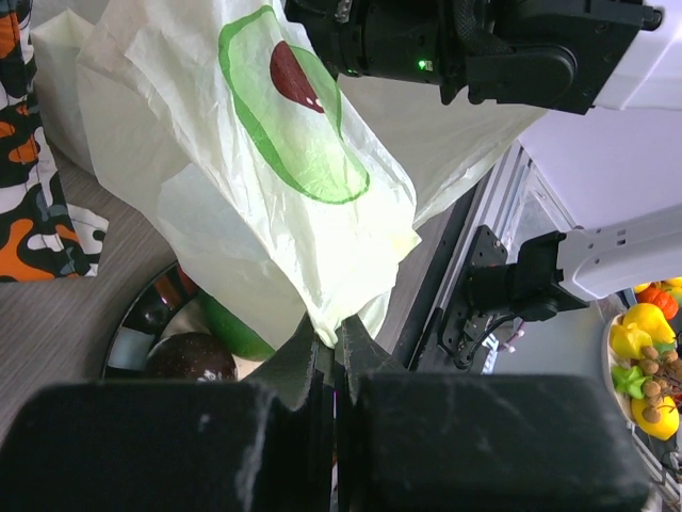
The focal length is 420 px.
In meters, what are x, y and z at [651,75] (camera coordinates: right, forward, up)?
(0.159, 0.212, 0.094)

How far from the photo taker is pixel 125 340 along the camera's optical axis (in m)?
0.28

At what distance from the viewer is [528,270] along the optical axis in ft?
1.54

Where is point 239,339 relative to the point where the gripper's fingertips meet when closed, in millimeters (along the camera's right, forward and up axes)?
(-69, 146, -39)

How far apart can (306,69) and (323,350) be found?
3.68 inches

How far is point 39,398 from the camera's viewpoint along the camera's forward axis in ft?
0.11

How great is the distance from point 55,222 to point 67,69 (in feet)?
0.31

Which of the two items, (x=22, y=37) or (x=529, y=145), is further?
(x=529, y=145)

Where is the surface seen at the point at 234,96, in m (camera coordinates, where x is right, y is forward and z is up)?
(-0.033, 0.130, 0.050)

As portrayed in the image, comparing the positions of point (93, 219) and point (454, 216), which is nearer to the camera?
point (93, 219)

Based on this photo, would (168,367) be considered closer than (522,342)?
Yes

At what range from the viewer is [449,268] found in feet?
1.82

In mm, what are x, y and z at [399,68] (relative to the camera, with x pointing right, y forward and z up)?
(35, 256, 116)

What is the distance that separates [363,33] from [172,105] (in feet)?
0.55

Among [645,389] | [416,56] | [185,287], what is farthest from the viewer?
[645,389]

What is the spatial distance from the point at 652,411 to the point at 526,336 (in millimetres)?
303

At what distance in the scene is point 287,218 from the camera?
125 millimetres

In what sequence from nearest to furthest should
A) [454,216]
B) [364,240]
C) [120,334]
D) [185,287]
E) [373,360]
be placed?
[373,360]
[364,240]
[120,334]
[185,287]
[454,216]

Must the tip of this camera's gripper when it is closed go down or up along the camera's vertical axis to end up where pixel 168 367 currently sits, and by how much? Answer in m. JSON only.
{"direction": "down", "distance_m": 0.052}

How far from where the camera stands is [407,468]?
0.096ft

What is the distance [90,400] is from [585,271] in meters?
0.46

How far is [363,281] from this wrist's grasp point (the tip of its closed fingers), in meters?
0.03

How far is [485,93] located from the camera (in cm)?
23.6

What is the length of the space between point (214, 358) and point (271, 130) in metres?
0.20

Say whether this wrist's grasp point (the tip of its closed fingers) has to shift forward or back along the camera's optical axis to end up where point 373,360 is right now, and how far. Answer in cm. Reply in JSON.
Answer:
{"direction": "back", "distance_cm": 5.8}

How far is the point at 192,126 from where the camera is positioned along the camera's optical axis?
0.13m

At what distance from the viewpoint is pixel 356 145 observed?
13.6cm
